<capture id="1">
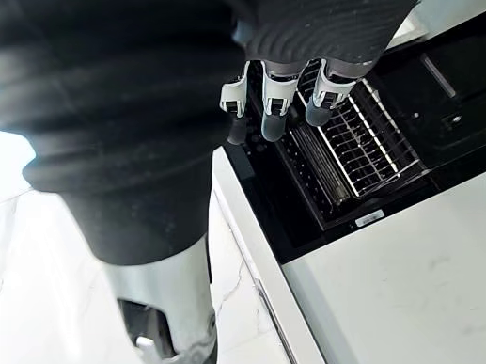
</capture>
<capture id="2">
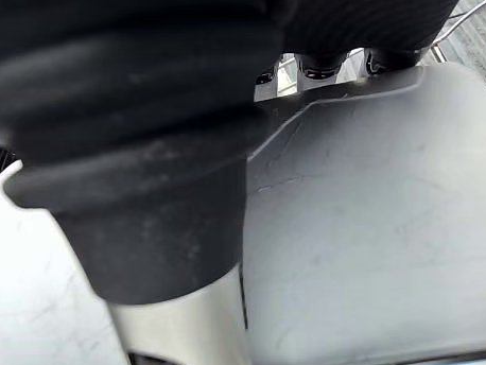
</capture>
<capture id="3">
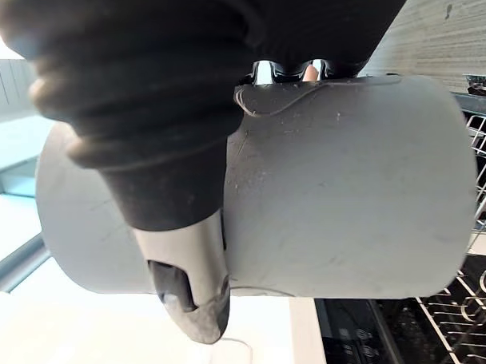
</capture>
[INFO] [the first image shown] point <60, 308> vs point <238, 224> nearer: point <238, 224>
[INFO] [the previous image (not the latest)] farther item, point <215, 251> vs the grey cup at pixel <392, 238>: the grey cup at pixel <392, 238>
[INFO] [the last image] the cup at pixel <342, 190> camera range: 7.6cm
